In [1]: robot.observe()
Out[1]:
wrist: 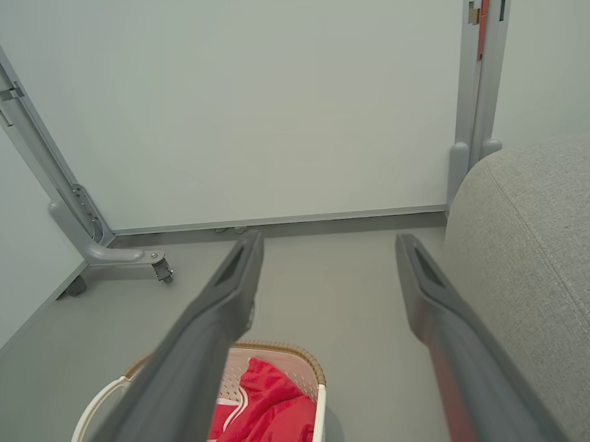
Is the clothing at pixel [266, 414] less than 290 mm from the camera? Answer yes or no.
no
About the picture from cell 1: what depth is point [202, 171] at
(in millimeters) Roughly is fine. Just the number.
832
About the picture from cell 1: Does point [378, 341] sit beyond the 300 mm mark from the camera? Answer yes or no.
yes
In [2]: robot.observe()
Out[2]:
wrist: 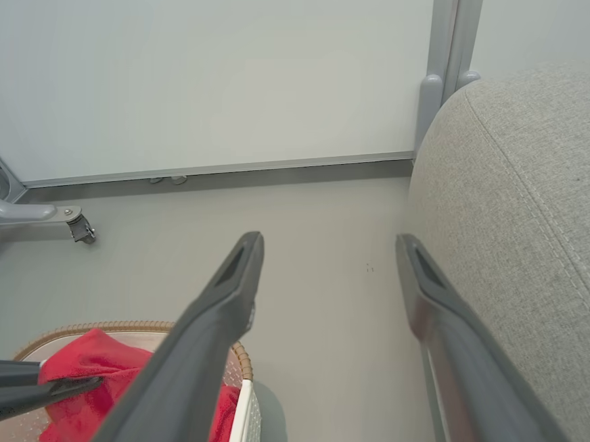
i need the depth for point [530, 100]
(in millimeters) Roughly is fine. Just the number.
265
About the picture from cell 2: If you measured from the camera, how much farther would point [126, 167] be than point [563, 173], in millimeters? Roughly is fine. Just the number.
568
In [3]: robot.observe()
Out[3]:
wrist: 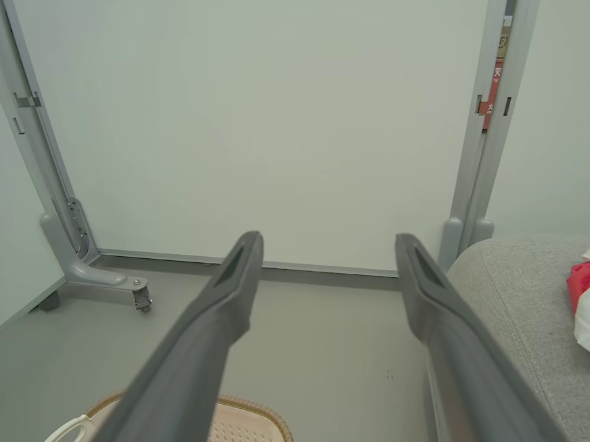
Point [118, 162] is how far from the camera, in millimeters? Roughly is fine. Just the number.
832
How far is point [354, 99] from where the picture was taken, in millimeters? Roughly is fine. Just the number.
657
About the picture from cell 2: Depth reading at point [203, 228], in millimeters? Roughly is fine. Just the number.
722
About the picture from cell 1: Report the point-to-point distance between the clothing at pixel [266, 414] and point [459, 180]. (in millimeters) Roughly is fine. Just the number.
606
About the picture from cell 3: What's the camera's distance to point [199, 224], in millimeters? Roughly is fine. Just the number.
870
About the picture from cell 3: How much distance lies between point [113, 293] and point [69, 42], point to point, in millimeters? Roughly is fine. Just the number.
597
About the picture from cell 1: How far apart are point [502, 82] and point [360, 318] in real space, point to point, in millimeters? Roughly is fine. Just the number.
542
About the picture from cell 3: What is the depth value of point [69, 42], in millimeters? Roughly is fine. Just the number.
714
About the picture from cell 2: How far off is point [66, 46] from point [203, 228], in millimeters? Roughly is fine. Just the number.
411
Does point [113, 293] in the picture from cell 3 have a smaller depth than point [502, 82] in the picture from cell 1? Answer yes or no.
no
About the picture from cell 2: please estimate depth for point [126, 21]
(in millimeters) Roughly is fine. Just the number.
558
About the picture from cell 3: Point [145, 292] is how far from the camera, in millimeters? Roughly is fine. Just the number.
835
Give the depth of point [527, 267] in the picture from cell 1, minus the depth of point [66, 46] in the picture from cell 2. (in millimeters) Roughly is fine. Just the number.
-299
